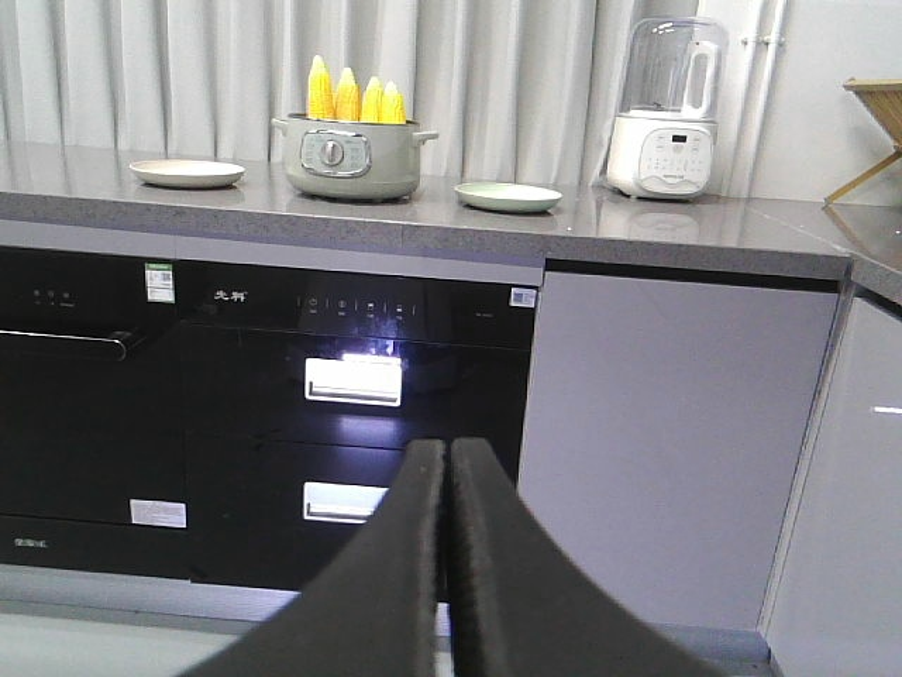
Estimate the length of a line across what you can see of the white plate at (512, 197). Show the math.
Real span ≈ 18.3 cm
Opposite edges: (456, 194), (559, 201)
Span in the image = √((559 - 456)² + (201 - 194)²) = 103 px
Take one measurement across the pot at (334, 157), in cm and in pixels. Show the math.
Real span ≈ 24.1 cm
Opposite edges: (283, 154), (419, 162)
Span in the image = √((419 - 283)² + (162 - 154)²) = 136 px
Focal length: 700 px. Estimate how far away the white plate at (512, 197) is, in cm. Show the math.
Depth = focal length · real span / span in the image = 700 · 18.3 / 103 = 124.4 cm
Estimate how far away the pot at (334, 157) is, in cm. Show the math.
Depth = focal length · real span / span in the image = 700 · 24.1 / 136 = 124.0 cm
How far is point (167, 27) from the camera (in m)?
1.650
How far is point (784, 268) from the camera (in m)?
1.092
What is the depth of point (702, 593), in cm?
130.6
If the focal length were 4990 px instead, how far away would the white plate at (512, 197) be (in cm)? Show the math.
Depth = focal length · real span / span in the image = 4990 · 18.3 / 103 = 886.6 cm
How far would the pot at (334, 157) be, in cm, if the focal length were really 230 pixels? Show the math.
Depth = focal length · real span / span in the image = 230 · 24.1 / 136 = 40.8 cm
